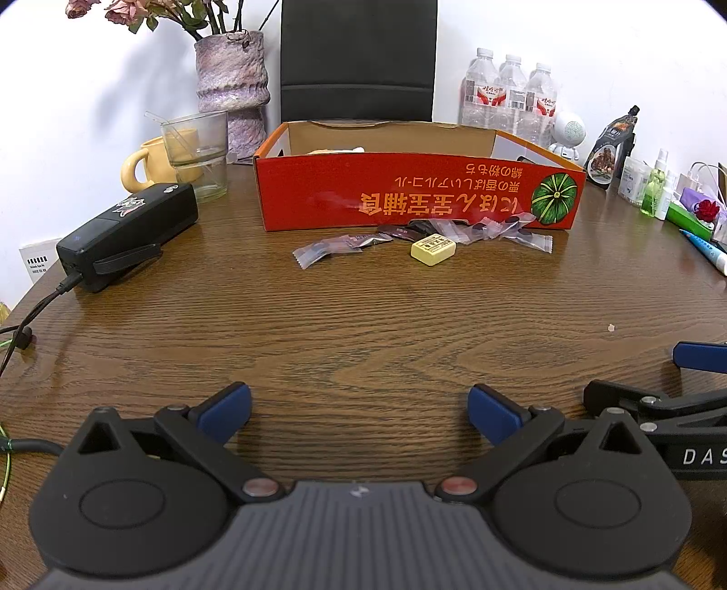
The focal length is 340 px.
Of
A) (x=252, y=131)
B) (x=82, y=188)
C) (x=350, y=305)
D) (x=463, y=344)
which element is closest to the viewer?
(x=463, y=344)

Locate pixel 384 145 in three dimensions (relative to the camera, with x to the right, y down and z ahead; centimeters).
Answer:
(3.4, -23.5, 46.1)

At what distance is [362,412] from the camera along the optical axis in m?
0.15

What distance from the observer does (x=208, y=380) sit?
163 millimetres

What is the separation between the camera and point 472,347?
0.18 m

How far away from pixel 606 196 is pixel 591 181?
0.09 m

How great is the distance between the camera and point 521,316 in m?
0.21

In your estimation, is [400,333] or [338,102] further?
[338,102]

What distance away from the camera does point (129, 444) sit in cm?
6.5

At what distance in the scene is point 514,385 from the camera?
0.534 feet

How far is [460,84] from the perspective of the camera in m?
0.56

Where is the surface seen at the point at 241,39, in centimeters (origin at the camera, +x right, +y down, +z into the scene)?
(-19.4, -43.4, 40.0)

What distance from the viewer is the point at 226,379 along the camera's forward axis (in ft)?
0.54

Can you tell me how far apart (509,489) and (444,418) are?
0.10m

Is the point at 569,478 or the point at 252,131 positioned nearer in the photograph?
the point at 569,478

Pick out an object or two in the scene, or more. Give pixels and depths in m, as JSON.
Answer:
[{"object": "red cardboard box", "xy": [418, 195], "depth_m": 0.286}, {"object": "wooden table", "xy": [364, 318], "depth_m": 0.204}, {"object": "cream tile-shaped block", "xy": [433, 248], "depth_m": 0.250}]

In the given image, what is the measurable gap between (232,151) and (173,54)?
0.982 ft

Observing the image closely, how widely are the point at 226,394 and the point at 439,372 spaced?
105 millimetres
